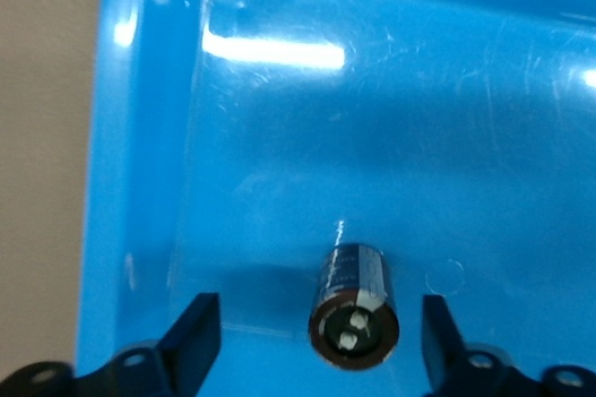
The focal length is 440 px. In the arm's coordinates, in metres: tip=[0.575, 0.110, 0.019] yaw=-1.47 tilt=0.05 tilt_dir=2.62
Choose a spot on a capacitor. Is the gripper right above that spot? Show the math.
Capacitor: pixel (354, 308)
Where the gripper would land: (319, 327)
Error right in the image ≈ 0.014 m
Error up in the image ≈ 0.017 m
Image right, in the arm's axes = (cos(yaw), sin(yaw)) = (cos(-1.47), sin(-1.47)) = (0.101, -0.995)
Image up, in the arm's axes = (-sin(yaw), cos(yaw)) = (0.995, 0.101)
Move = error right × image right + error up × image up = 0.014 × (0.101, -0.995) + 0.017 × (0.995, 0.101) = (0.018, -0.012) m
Target = tip + move = (0.575, 0.110) + (0.018, -0.012) = (0.593, 0.098) m
Length of the move = √(0.018² + (-0.012)²) = 0.022 m
Lined up (within 0.02 m)? 0.022 ≥ 0.02, so no
